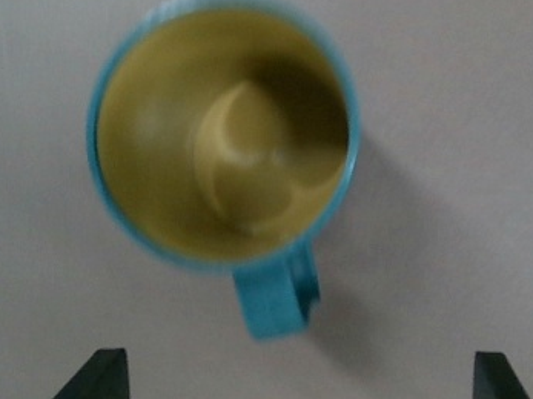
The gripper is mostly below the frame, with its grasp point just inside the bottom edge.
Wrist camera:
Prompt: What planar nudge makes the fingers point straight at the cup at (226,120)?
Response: Left: 4.0 centimeters, up: 7.1 centimeters

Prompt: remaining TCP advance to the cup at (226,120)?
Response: 10.7 centimeters

